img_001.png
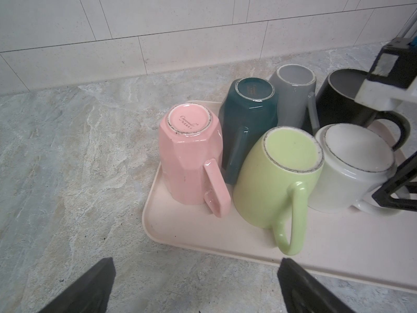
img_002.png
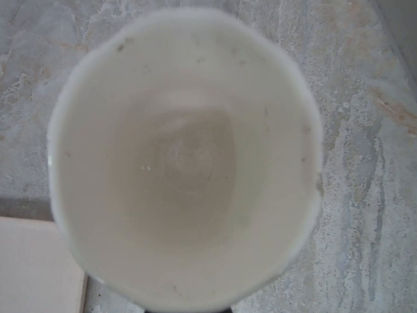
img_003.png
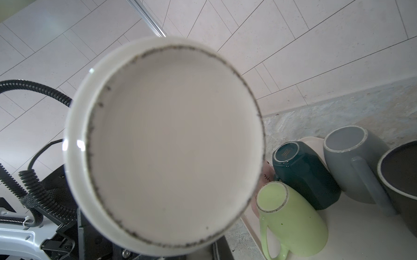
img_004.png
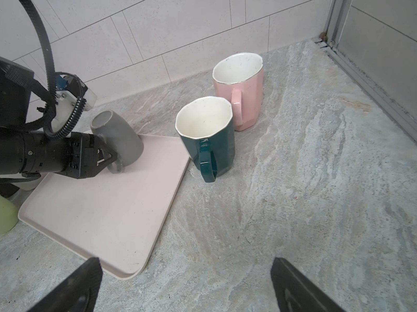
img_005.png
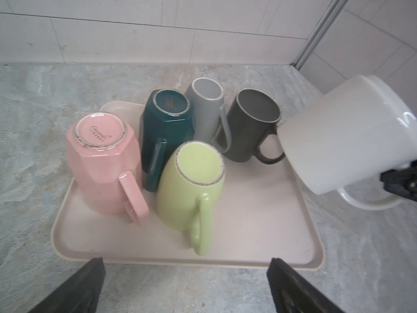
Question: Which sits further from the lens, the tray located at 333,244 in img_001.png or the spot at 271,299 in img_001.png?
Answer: tray located at 333,244 in img_001.png

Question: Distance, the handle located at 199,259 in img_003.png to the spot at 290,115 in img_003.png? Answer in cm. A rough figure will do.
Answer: 61

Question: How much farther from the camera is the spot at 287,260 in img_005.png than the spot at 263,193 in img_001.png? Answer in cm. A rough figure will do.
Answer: 8

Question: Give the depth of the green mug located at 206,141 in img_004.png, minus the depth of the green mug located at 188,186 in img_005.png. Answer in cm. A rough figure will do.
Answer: 6

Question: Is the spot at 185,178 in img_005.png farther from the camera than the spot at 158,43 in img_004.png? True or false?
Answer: False

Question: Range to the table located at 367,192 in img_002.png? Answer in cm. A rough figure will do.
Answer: 19

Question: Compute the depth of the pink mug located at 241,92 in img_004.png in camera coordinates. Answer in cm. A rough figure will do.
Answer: 30

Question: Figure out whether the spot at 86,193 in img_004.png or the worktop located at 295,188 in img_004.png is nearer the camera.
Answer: worktop located at 295,188 in img_004.png

